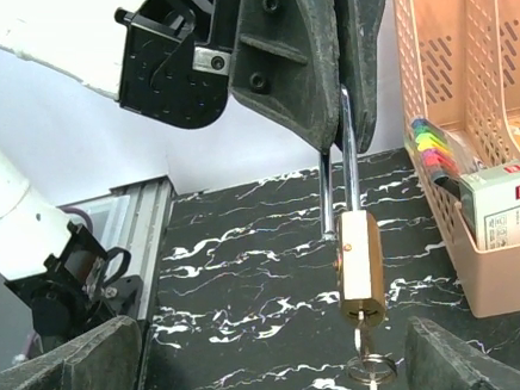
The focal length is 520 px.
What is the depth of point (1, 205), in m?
0.427
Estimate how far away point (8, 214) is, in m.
0.434
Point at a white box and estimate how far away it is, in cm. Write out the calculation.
Position in the image: (496, 189)
Endpoints: (494, 167), (511, 245)
Size in pixels = √((511 - 494)² + (245 - 167)²) = 80 px
Real size ≈ 7.0 cm
Distance = focal length · real size / size in pixels = 520 · 7.0 / 80 = 45.5 cm
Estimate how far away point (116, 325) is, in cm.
13.3
